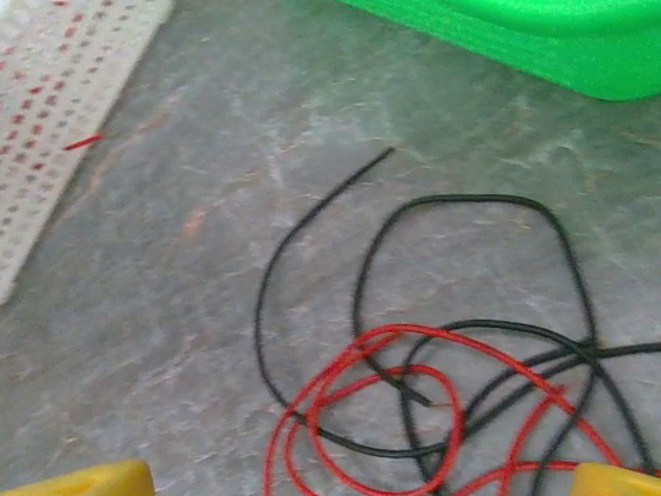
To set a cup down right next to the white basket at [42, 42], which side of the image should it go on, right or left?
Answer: Left
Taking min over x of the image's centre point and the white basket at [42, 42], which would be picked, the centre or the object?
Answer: The object
